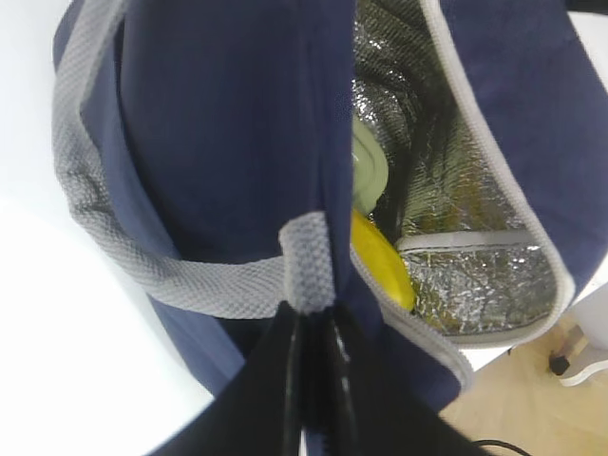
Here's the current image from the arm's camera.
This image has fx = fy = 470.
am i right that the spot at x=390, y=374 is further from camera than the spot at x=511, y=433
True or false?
False
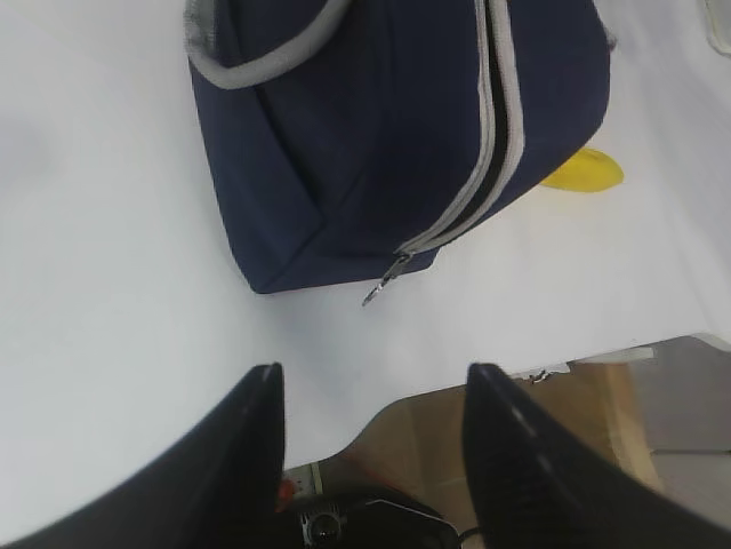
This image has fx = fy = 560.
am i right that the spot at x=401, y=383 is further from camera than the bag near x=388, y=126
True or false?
True
